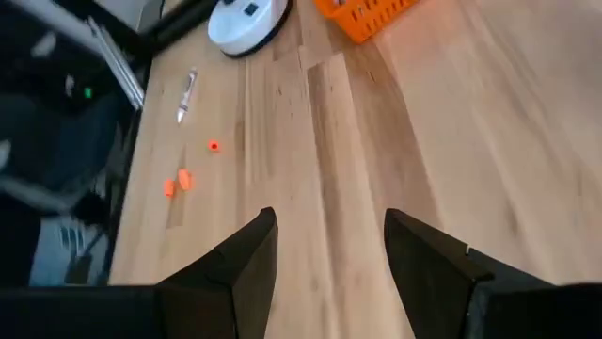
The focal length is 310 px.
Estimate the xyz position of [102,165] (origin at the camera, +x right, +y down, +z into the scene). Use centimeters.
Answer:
(-93.2, -1.7, 137.9)

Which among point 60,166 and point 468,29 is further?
point 60,166

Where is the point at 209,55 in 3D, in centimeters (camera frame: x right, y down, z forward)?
(-14.8, -17.3, 46.1)

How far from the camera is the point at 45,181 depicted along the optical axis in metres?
1.403

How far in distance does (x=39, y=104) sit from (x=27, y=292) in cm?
205.6

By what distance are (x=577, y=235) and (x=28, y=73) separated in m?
2.191

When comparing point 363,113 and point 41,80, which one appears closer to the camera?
point 363,113

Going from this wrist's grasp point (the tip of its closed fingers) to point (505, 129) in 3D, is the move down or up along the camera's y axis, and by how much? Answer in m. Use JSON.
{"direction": "up", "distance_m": 0.046}

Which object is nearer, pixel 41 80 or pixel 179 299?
pixel 179 299

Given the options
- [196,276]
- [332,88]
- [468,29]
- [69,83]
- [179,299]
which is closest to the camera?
[179,299]

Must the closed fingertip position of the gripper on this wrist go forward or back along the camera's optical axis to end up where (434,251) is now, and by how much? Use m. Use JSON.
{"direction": "back", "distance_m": 0.037}

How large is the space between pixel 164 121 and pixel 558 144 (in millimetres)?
466

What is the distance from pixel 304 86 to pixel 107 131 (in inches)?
57.58

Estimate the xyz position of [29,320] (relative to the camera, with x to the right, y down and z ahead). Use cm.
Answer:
(-3.2, 1.7, 3.5)

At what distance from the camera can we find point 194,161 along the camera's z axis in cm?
38.4

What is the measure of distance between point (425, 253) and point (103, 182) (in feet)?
5.528

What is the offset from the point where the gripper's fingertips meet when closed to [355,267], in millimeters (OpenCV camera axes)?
(25, 55, 119)

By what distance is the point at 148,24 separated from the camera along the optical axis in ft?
1.862

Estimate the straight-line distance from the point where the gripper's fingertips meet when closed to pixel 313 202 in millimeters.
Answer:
159

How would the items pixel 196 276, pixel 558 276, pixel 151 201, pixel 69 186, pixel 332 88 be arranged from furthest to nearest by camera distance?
1. pixel 69 186
2. pixel 151 201
3. pixel 332 88
4. pixel 558 276
5. pixel 196 276

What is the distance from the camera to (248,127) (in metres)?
0.351

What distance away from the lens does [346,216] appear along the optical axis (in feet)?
0.810

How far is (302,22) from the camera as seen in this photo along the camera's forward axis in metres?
0.369

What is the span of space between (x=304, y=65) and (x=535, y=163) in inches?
9.33

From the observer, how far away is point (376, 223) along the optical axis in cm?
23.2

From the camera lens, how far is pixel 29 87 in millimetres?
1549

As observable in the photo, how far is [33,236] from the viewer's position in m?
0.944
